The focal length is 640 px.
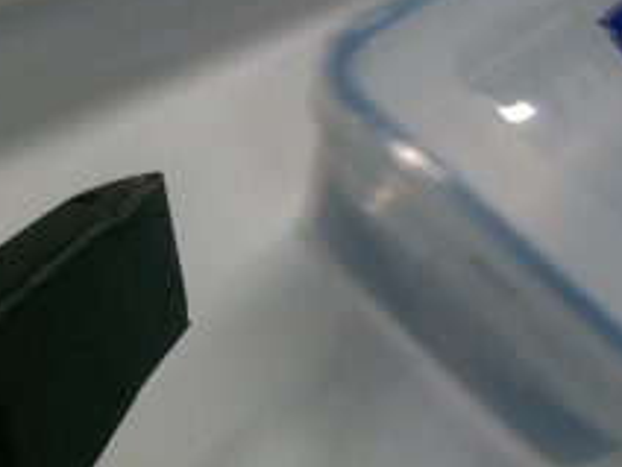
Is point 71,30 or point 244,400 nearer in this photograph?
point 244,400

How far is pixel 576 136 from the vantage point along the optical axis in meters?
0.140

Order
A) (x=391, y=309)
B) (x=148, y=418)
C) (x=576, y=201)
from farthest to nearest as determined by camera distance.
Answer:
(x=391, y=309) > (x=148, y=418) > (x=576, y=201)

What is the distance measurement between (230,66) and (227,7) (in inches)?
1.08

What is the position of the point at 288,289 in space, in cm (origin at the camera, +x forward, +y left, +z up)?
(18.1, 0.5, -1.5)

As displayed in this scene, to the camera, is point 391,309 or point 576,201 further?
point 391,309

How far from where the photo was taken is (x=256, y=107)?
0.212 meters

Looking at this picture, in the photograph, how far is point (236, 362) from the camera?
0.554ft

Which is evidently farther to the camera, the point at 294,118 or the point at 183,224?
the point at 294,118

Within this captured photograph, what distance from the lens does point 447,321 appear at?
0.181 metres

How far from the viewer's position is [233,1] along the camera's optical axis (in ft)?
0.768

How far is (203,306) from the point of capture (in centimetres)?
17.5

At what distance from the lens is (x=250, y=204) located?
0.633ft

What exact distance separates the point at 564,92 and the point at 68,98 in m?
0.142

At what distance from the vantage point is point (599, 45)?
0.154 meters

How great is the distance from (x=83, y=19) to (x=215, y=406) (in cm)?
13.3

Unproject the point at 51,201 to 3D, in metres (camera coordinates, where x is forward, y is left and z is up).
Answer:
(0.185, 0.067, 0.009)

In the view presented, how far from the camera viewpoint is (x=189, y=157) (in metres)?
0.198

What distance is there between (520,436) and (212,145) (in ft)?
0.405

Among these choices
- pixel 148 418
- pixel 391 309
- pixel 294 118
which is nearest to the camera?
pixel 148 418

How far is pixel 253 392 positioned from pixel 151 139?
0.269ft

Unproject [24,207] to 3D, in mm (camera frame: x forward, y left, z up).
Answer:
(182, 73, 7)

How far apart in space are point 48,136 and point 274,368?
0.092 meters
